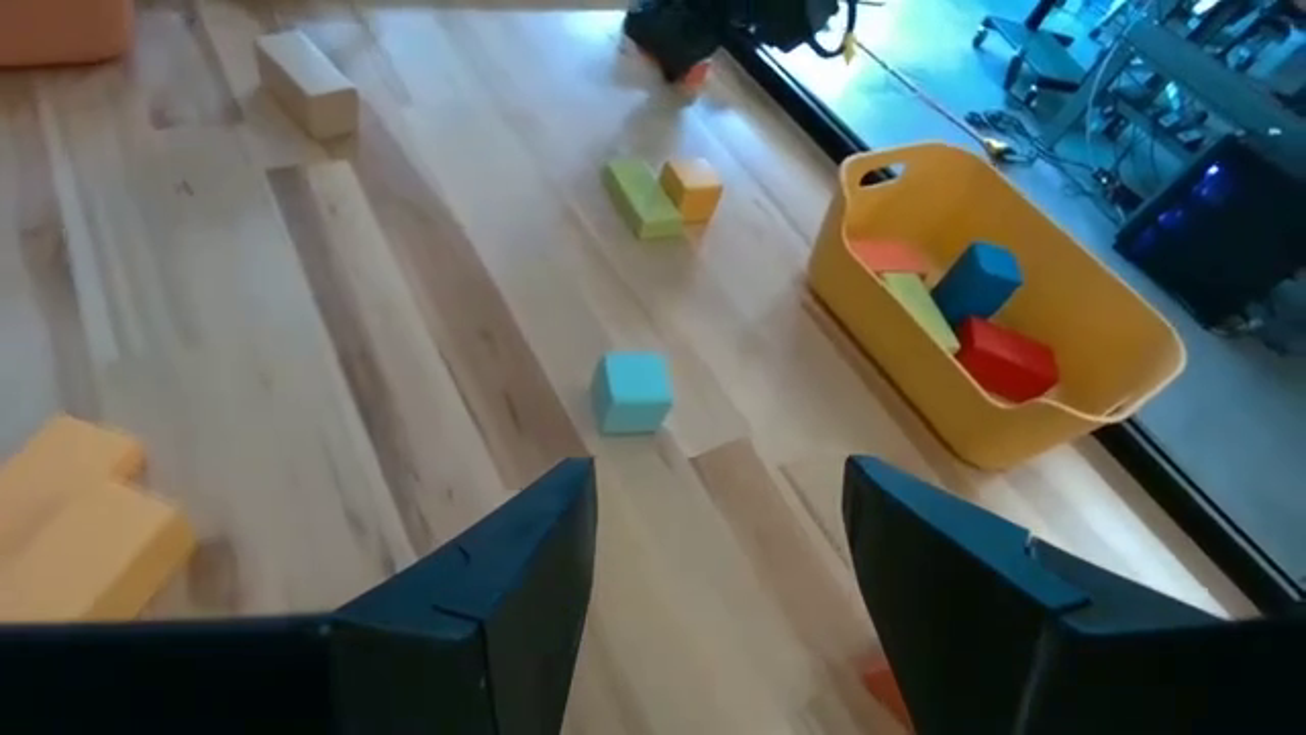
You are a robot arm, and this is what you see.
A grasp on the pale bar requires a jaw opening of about 3.8 cm.
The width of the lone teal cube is 3.7 cm.
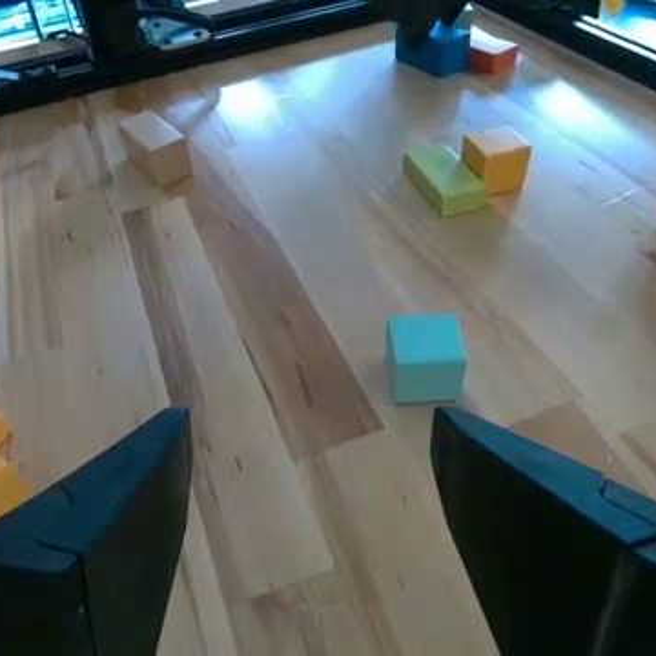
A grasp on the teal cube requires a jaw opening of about 3.2 cm.
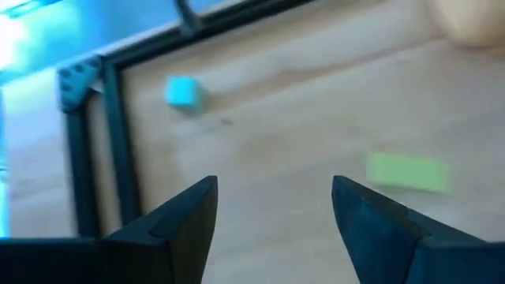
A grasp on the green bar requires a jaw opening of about 3.4 cm.
